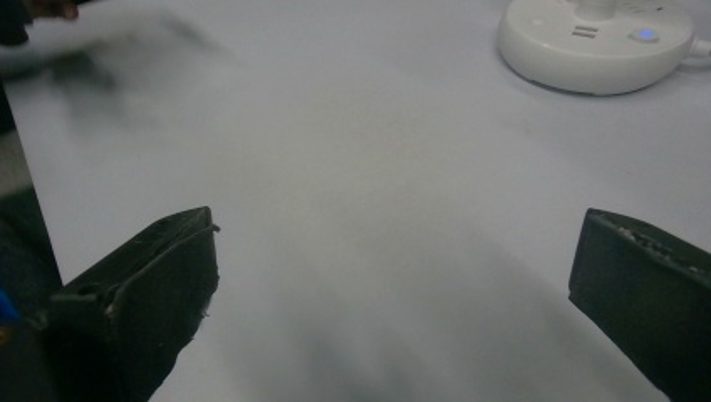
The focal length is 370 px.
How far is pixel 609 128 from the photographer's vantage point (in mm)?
221

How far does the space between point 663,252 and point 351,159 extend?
0.171 metres

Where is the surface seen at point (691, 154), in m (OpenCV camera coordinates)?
(0.188, -0.025, 0.202)

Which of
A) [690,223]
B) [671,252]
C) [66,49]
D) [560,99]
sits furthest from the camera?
[66,49]

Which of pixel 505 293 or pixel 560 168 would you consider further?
pixel 560 168

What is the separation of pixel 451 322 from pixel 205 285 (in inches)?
4.37

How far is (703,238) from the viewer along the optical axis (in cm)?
16.9

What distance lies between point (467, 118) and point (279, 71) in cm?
15.6

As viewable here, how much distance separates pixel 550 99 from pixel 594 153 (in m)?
0.053

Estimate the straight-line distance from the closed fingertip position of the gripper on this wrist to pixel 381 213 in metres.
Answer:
0.083

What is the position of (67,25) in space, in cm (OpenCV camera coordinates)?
(-31.0, -18.9, 39.1)

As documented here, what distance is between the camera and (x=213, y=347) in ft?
0.517

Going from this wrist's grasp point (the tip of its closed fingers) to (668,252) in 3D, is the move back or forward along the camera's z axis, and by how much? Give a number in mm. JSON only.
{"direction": "back", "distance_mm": 46}

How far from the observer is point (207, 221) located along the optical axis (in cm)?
8.3

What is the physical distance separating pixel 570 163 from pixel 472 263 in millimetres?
91

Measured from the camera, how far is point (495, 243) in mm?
178

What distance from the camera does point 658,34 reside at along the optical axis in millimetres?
225

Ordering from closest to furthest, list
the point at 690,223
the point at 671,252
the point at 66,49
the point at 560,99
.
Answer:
the point at 671,252, the point at 690,223, the point at 560,99, the point at 66,49

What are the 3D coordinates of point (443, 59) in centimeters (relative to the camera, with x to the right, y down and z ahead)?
(7.0, -11.1, 28.7)

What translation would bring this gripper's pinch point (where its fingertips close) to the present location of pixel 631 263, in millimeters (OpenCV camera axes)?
(46, 6, -41)

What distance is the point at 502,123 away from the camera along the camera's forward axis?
0.232 m

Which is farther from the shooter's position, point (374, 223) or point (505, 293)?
point (374, 223)

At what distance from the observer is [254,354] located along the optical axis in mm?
154

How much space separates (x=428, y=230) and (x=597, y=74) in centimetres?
15.1

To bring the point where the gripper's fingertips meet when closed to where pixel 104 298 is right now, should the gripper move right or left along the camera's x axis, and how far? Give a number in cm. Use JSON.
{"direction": "left", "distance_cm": 4.7}

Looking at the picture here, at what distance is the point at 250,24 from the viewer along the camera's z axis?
35.8 centimetres

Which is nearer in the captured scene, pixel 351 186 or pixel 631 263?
pixel 631 263
